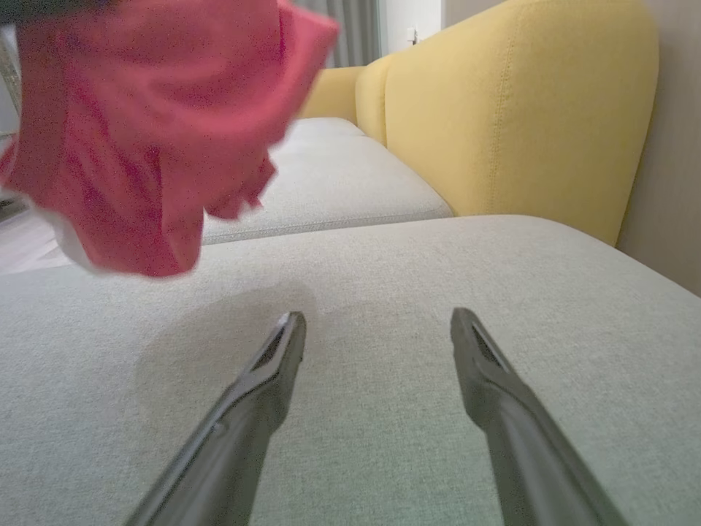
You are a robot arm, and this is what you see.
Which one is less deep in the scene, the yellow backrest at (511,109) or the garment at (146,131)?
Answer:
The garment.
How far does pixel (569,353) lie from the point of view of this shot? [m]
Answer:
Around 0.243 metres.
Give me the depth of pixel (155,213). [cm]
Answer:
Around 22.5 centimetres.
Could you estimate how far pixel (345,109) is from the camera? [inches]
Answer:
Around 108.1 inches.
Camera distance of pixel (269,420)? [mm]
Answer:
Around 81 millimetres.
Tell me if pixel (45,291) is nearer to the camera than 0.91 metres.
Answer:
Yes.
